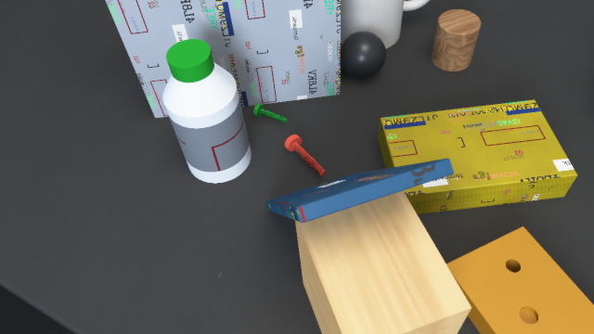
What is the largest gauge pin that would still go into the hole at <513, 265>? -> About 0.4 inches.
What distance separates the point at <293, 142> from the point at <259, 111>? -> About 2.0 inches.
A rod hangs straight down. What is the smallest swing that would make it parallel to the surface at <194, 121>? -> About 2°.
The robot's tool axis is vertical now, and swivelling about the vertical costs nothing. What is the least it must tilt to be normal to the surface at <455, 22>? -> About 0°.
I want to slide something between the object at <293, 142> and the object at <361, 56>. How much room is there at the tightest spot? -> About 3.3 inches.
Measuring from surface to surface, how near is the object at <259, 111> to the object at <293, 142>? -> About 0.9 inches.
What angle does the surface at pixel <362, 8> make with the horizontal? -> About 90°.
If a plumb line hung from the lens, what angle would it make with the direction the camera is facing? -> About 38°.
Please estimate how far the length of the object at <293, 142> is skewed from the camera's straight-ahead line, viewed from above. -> About 31°.
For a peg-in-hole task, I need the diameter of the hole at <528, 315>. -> About 0.4 inches.
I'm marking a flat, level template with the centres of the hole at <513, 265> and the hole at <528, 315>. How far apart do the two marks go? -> About 1.3 inches.
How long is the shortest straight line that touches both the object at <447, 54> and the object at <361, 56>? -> About 1.9 inches.
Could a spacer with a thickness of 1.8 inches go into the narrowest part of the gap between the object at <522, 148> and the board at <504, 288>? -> No.
